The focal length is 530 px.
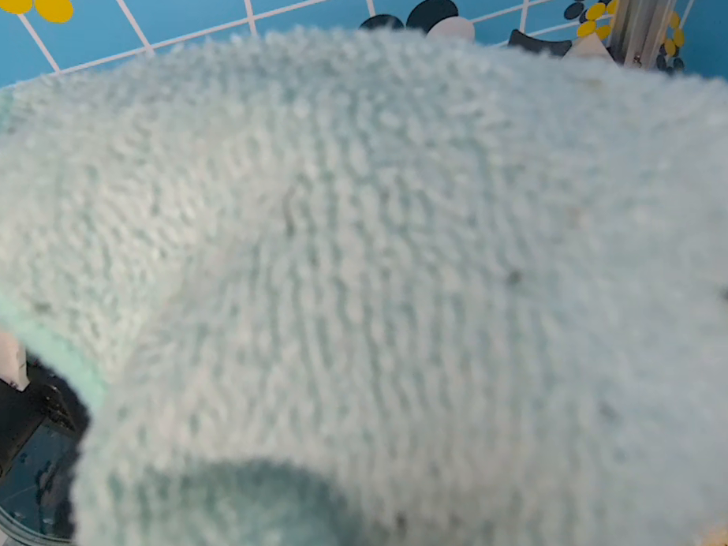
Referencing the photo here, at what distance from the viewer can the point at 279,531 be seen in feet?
0.212

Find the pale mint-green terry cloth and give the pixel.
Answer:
(448,301)

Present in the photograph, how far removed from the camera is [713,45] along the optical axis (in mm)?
512

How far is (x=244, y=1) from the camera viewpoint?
0.477 m

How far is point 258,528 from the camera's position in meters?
0.064

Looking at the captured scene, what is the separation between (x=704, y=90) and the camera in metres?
0.071

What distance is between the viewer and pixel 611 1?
0.580m

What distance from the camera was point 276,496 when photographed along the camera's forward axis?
66 millimetres
